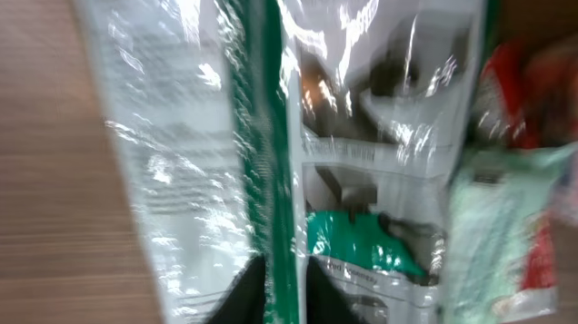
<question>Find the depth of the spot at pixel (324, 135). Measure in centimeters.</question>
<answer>Approximately 10.3 centimeters</answer>
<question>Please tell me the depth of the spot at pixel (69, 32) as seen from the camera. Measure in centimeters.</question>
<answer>Approximately 11.2 centimeters</answer>
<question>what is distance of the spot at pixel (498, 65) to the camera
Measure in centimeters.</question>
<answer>Approximately 12.2 centimeters</answer>
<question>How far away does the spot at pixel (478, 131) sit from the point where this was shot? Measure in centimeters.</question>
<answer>Approximately 12.1 centimeters</answer>
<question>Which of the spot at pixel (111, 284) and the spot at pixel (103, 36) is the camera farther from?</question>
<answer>The spot at pixel (111, 284)</answer>
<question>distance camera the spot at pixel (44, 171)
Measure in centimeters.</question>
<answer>Approximately 12.9 centimeters</answer>
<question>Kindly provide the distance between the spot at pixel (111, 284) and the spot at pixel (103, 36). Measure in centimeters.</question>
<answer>Approximately 12.1 centimeters</answer>
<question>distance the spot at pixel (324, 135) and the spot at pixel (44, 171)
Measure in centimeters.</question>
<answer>Approximately 12.5 centimeters</answer>
